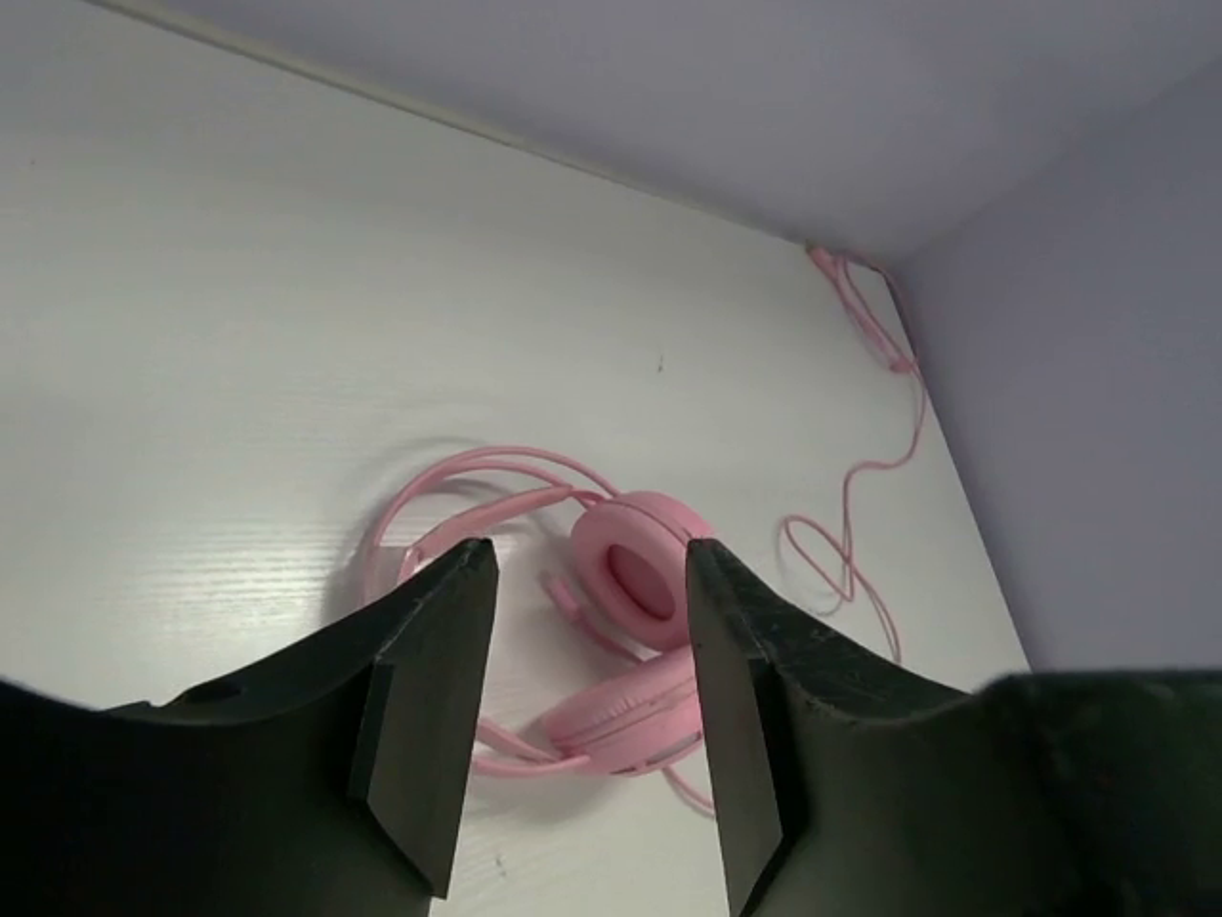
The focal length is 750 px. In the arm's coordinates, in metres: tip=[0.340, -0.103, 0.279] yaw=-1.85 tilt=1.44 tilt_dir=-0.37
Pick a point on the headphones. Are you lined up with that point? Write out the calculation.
Headphones: pixel (623, 583)
Going straight down, the gripper lands at: (254, 743)
Offset right in the image ≈ 0.173 m
Offset up in the image ≈ 0.101 m
Image right, in the arm's axes = (cos(yaw), sin(yaw)) = (cos(-1.85), sin(-1.85)) = (-0.276, -0.961)
Image up, in the arm's axes = (-sin(yaw), cos(yaw)) = (0.961, -0.276)
Move = offset right · image right + offset up · image up = 0.173 · (-0.276, -0.961) + 0.101 · (0.961, -0.276) = (0.049, -0.194) m
Target = tip + move = (0.340, -0.103) + (0.049, -0.194) = (0.389, -0.297) m
Length of the move = √(0.049² + (-0.194)²) = 0.200 m
Lined up (within 0.02 m)? 0.200 ≥ 0.02, so no
